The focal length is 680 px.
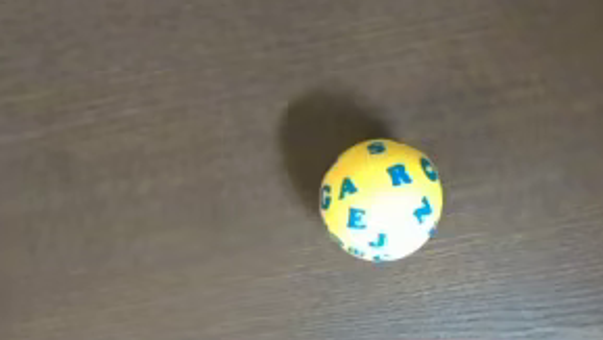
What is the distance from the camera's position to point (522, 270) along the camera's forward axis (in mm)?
412

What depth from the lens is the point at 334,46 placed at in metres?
0.411

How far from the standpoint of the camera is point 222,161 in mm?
403

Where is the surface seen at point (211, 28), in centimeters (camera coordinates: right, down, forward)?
(-5.4, -8.5, 40.7)

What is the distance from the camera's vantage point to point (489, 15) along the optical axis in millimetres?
419

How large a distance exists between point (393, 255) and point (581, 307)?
140mm

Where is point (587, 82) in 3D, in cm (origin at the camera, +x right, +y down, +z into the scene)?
(17.5, -5.4, 42.1)

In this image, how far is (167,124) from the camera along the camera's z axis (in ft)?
1.320

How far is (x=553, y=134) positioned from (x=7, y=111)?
0.330m

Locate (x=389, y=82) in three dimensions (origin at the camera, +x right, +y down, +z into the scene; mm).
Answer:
(53, -53, 412)

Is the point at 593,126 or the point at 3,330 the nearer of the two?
the point at 3,330

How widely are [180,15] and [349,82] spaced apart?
0.109 meters

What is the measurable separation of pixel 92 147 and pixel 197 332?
12.6 centimetres

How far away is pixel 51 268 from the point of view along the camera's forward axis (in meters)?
0.394

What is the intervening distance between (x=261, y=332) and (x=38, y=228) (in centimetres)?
14.6

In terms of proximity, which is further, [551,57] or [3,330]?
[551,57]

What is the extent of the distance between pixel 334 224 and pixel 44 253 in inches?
6.84

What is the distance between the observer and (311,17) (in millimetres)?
411

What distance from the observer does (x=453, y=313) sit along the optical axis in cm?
40.8

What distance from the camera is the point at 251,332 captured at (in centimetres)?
40.0
